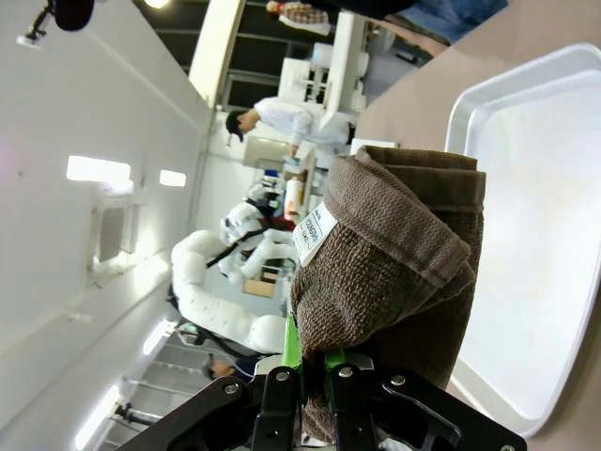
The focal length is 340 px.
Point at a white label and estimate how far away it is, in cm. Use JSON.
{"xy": [316, 232], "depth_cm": 12.4}
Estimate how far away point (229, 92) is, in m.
5.359
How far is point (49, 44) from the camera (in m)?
1.471
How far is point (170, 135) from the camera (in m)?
4.119
